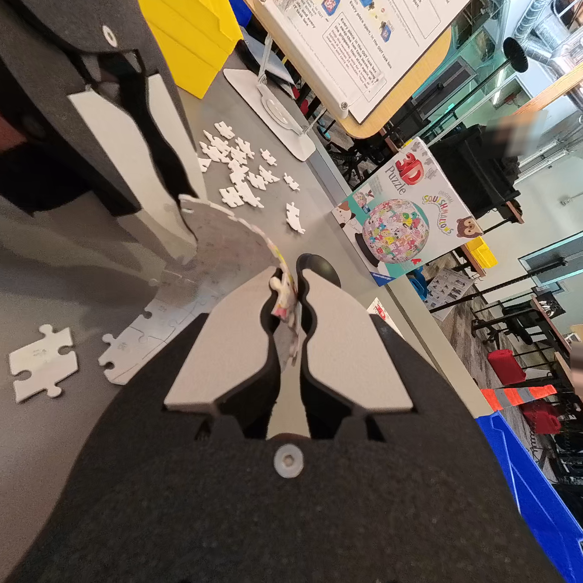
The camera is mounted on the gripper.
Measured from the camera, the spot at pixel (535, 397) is 1474mm away.
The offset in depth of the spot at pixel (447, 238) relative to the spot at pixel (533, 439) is -2802mm.
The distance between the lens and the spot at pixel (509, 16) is 3414mm.
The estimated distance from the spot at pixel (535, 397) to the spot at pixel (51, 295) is 2187mm.
